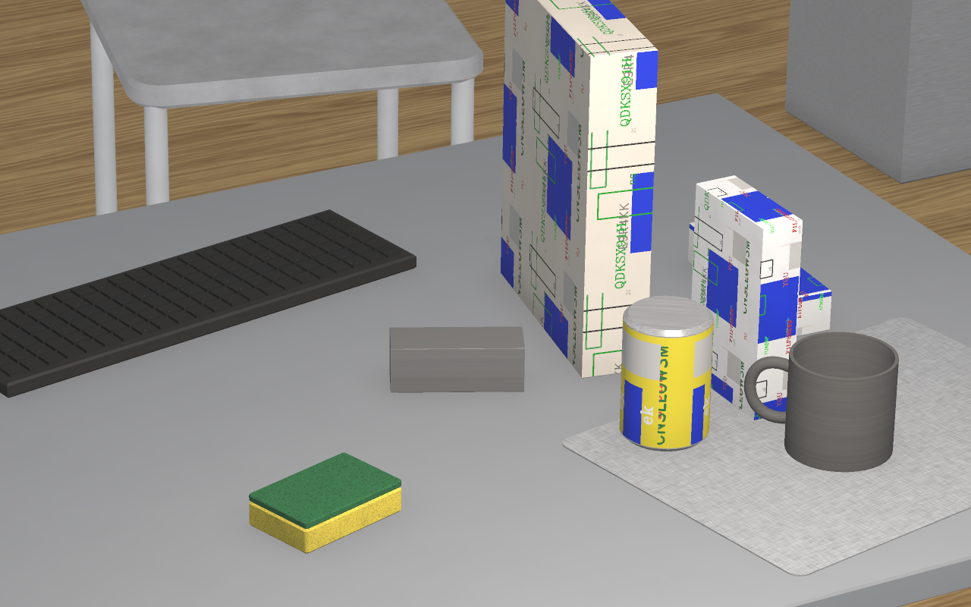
<question>Give an estimate of the overall length of the can located at <666, 372>.
a. 0.13 m
b. 0.26 m
c. 0.52 m</question>
<answer>a.</answer>
<question>how wide the can located at <666, 372> is?
a. 0.10 m
b. 0.07 m
c. 0.15 m
d. 0.21 m</question>
<answer>b.</answer>
<question>Depth of the box located at <746, 285> from the viewer?
a. 4.98 m
b. 3.18 m</question>
<answer>b.</answer>
<question>What depth would a depth sensor at the camera report for the keyboard located at <188, 297>?
a. 1.96 m
b. 3.38 m</question>
<answer>b.</answer>
